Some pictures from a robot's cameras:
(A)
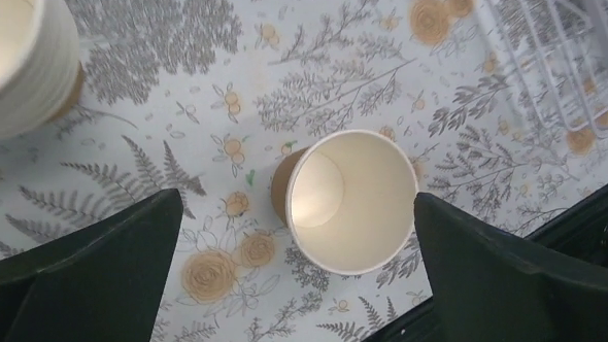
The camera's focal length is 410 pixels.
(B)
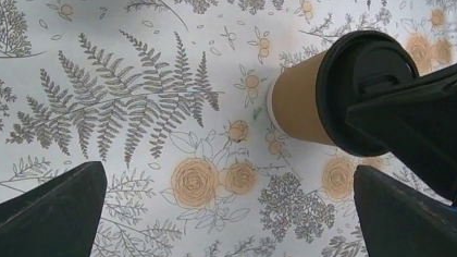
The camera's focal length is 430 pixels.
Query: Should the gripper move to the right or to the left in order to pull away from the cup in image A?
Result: Right.
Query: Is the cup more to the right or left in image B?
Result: Right.
